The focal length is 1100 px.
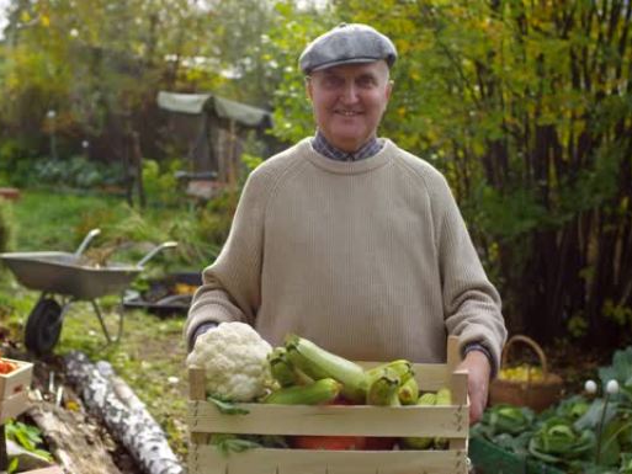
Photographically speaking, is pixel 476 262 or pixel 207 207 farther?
pixel 207 207

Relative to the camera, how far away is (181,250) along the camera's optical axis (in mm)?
12293

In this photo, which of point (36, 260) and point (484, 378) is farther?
point (36, 260)

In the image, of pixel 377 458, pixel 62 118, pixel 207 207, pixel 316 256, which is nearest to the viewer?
pixel 377 458

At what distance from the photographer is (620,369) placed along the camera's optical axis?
210 inches

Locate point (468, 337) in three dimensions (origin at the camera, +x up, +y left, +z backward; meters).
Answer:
(-0.23, -0.35, -2.51)

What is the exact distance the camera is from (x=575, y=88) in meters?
7.14

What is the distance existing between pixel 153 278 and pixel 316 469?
915 centimetres

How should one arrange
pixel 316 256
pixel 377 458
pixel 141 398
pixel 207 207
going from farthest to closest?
pixel 207 207 > pixel 141 398 > pixel 316 256 > pixel 377 458

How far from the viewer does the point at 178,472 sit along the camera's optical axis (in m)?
5.21

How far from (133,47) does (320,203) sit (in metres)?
21.3

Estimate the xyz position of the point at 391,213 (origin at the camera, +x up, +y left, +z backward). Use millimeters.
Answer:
(58, -186, -2721)

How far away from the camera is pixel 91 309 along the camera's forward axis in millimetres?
10314

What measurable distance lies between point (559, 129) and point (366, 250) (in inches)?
196

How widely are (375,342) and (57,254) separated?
6.12m

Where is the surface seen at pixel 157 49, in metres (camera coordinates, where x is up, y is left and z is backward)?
(4.01, 3.40, -23.51)

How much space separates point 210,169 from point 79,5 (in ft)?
13.4

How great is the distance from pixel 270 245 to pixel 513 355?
17.2 feet

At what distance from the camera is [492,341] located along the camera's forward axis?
8.29ft

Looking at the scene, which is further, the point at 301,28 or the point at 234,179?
the point at 234,179

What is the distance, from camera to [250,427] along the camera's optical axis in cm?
214

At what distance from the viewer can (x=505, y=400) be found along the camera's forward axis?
21.0 ft

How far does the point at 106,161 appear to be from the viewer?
2460 cm
